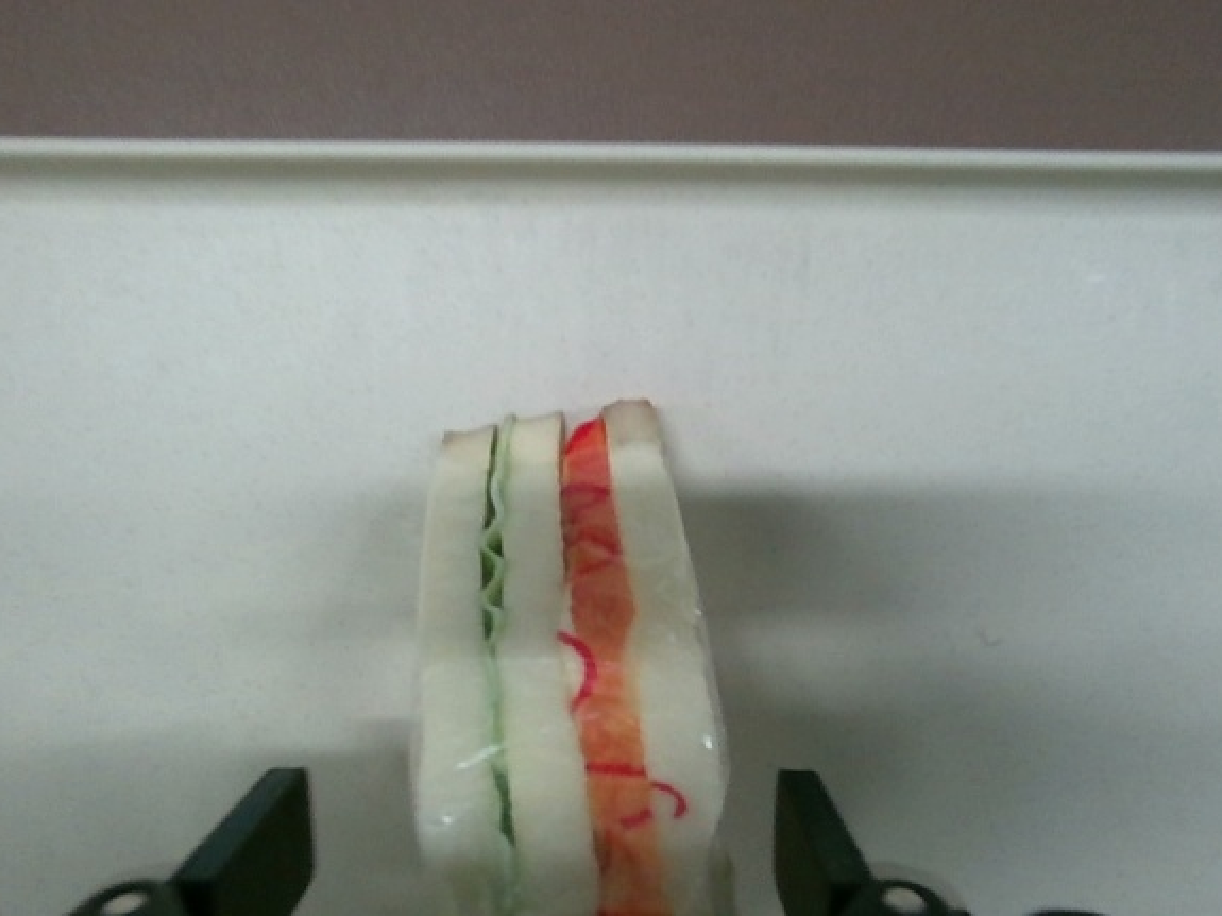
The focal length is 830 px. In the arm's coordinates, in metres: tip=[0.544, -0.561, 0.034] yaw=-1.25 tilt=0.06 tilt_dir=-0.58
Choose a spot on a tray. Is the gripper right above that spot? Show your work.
Tray: pixel (183, 423)
Going straight down, the gripper lands at: (550, 785)
Error right in the picture ≈ -0.077 m
Error up in the picture ≈ 0.072 m
Picture right, in the arm's axes = (cos(yaw), sin(yaw)) = (cos(-1.25), sin(-1.25)) = (0.315, -0.949)
Picture up, in the arm's axes = (-sin(yaw), cos(yaw)) = (0.949, 0.315)
Move = error right × picture right + error up × picture up = -0.077 × (0.315, -0.949) + 0.072 × (0.949, 0.315) = (0.044, 0.096) m
Goal = tip + move = (0.544, -0.561) + (0.044, 0.096) = (0.588, -0.465) m
Distance to move = √(0.044² + 0.096²) = 0.106 m
Lined up (within 0.02 m)? 0.106 ≥ 0.02, so no
